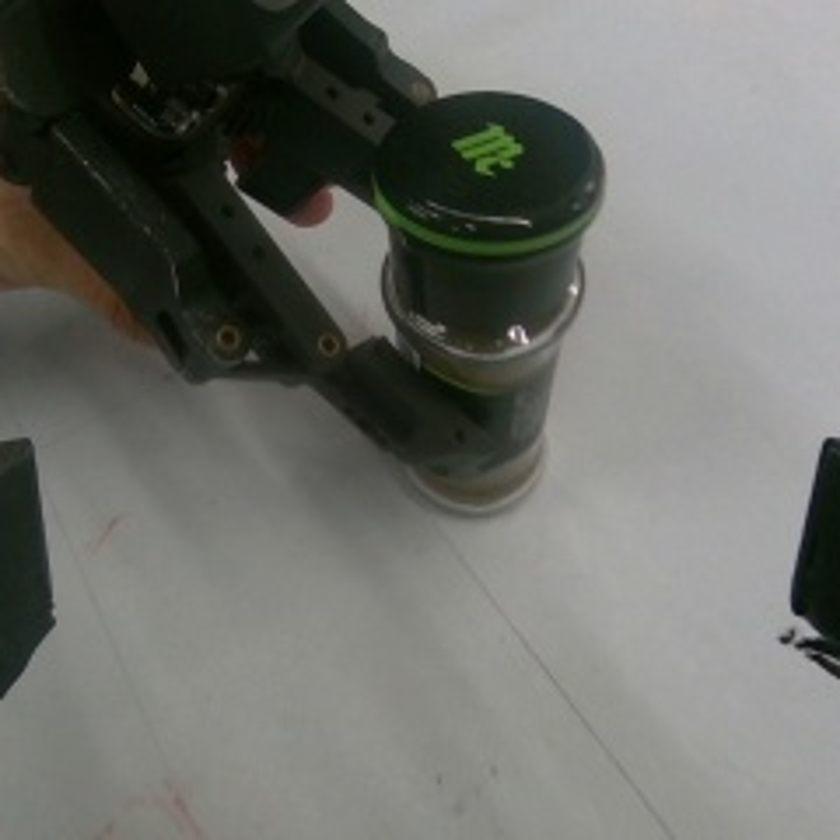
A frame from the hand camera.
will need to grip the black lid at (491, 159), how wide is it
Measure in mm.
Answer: 40 mm
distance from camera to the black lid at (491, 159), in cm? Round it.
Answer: 13 cm
